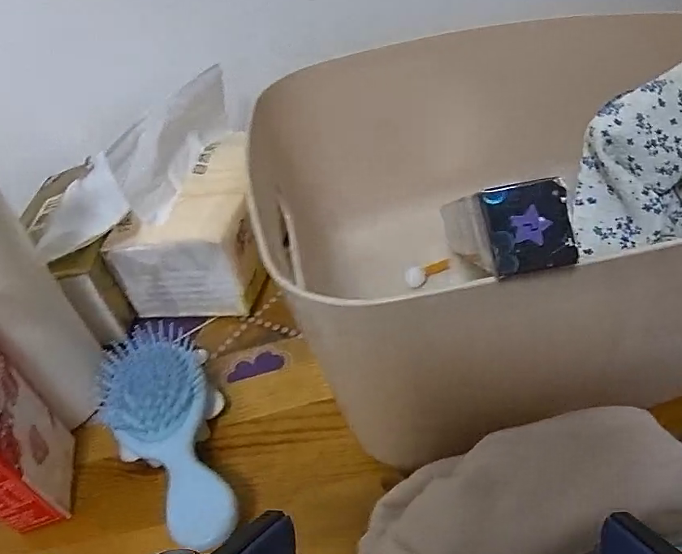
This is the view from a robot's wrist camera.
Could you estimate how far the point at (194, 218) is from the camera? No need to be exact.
328 mm
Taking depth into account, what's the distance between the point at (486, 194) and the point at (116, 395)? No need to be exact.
222 mm
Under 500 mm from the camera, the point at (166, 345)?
yes
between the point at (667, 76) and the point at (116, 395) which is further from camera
the point at (116, 395)
